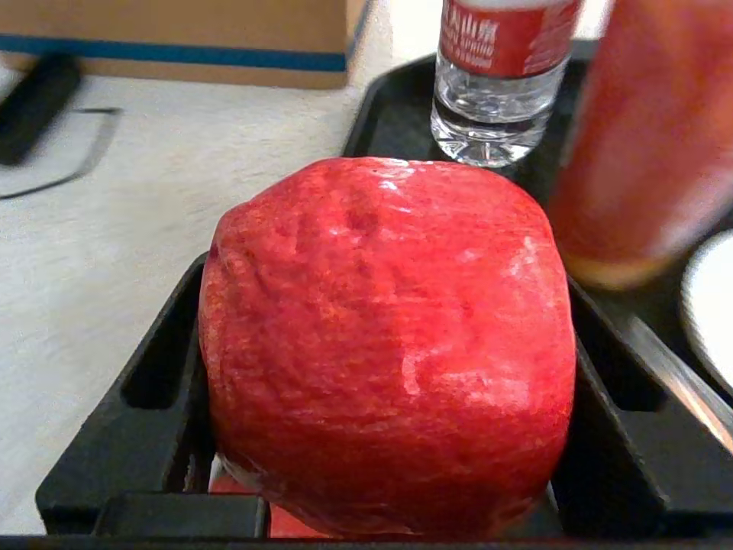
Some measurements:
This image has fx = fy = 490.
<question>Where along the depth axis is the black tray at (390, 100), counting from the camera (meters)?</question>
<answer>0.328</answer>
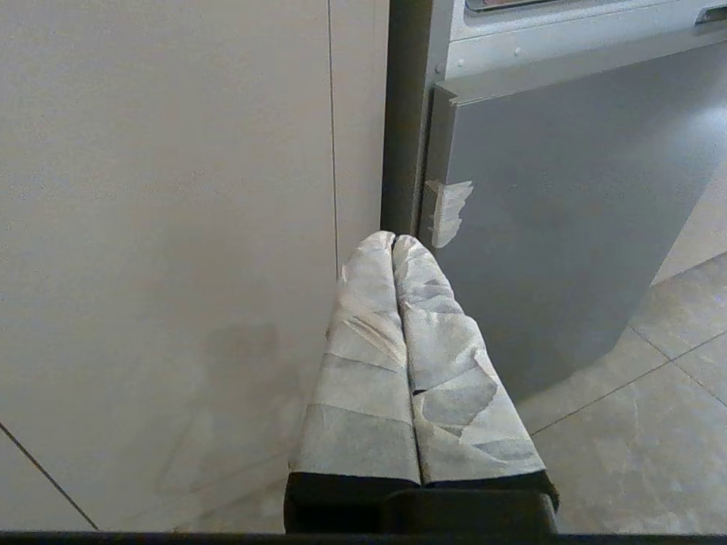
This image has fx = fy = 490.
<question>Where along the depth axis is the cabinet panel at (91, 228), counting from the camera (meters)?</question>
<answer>0.494</answer>
